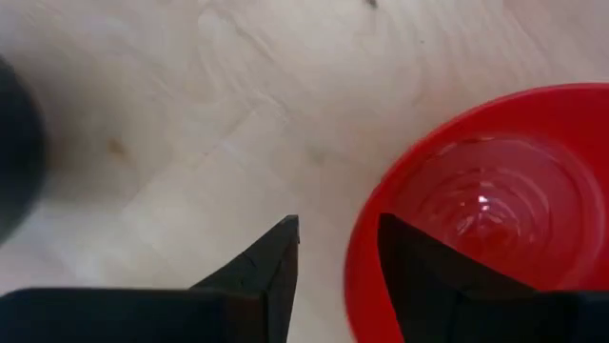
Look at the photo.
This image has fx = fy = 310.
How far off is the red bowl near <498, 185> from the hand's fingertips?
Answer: 77 millimeters.
